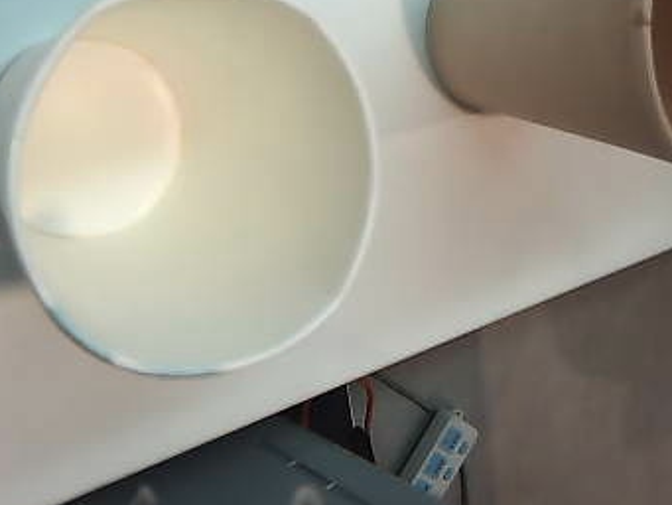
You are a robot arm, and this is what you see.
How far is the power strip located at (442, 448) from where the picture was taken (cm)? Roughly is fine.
131 centimetres

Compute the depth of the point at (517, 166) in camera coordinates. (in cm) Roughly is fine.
32 centimetres

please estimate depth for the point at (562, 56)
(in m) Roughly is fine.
0.23 metres

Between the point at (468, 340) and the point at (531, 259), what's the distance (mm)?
1044 millimetres

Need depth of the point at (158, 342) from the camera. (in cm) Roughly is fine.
17 centimetres

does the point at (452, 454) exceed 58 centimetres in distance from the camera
Yep

